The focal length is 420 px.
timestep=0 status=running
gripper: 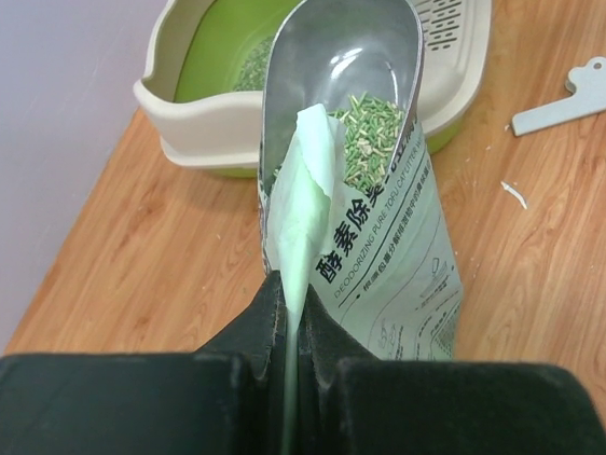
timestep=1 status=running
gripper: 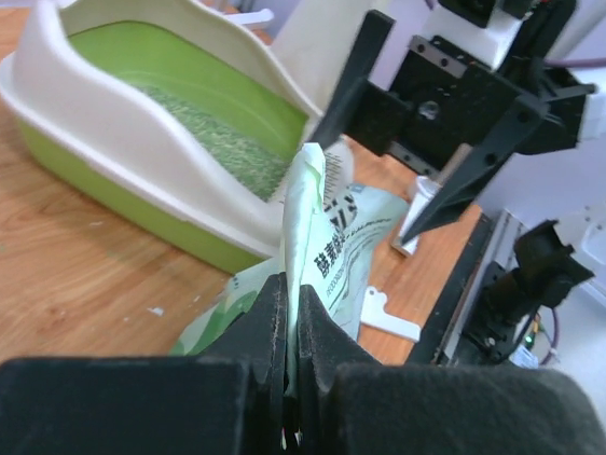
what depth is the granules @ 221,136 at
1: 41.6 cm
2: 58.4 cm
2: 58.4 cm
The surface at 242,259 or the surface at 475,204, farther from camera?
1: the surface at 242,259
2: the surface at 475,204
2: the surface at 475,204
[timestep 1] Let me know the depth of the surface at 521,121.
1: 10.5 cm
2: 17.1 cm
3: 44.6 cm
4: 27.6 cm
4: 27.6 cm
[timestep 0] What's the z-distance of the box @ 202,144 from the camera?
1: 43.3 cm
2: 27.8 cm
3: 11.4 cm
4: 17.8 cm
1: 43.3 cm
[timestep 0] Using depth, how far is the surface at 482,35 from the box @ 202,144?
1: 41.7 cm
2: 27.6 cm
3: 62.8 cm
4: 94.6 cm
2: 27.6 cm
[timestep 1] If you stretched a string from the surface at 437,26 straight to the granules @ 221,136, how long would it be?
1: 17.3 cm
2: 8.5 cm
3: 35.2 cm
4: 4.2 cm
3: 35.2 cm
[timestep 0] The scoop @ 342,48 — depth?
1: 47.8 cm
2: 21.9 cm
2: 21.9 cm
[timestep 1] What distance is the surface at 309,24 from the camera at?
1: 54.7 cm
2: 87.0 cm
1: 54.7 cm
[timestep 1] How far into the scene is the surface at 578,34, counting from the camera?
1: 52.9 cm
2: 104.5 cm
1: 52.9 cm
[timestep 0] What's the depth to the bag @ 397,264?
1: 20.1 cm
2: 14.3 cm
1: 20.1 cm
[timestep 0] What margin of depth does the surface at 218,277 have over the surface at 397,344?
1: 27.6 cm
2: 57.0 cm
1: 27.6 cm
